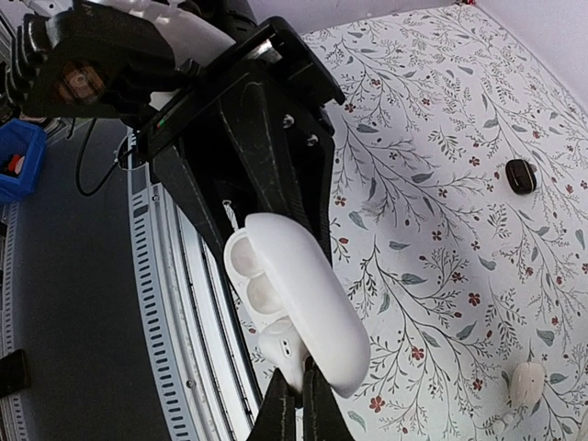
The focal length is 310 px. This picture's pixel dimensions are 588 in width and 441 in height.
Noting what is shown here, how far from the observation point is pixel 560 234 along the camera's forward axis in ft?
1.10

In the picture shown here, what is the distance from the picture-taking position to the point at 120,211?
0.45 meters

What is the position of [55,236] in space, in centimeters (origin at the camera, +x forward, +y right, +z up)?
(45.9, -44.0, -3.3)

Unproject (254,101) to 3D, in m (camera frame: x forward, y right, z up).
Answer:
(0.110, -0.015, 0.043)

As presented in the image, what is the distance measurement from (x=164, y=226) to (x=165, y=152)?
328 mm

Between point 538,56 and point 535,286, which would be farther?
point 538,56

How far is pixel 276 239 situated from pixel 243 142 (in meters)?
0.04

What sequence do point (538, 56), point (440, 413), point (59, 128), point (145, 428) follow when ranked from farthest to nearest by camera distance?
point (59, 128) > point (538, 56) > point (145, 428) > point (440, 413)

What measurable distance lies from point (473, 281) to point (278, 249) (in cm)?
34.0

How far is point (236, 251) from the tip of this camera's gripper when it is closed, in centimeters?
4.9

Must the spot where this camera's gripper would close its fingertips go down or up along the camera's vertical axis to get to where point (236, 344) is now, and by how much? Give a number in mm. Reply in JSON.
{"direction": "down", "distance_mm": 98}

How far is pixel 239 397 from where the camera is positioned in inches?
12.72

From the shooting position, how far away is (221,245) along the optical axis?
120mm

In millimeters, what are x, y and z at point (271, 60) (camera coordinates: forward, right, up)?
(123, -10, 68)

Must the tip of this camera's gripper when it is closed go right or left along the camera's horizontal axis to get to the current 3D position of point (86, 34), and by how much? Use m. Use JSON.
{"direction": "left", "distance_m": 0.057}

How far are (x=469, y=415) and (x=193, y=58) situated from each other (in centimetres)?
41.6

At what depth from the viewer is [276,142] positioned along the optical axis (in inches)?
4.33

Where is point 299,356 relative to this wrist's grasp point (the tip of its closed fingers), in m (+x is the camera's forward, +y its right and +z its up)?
(-0.008, 0.000, 0.012)

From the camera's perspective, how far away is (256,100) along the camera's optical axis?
0.360ft

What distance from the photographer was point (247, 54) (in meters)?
0.12

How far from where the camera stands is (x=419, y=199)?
0.39 metres

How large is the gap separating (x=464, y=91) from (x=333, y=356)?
530 mm

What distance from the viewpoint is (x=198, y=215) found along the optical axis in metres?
0.12

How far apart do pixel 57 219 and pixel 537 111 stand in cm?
90.1

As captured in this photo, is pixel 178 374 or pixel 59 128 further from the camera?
pixel 59 128

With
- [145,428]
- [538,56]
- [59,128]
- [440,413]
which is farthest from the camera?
[59,128]

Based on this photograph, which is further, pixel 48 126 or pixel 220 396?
pixel 48 126
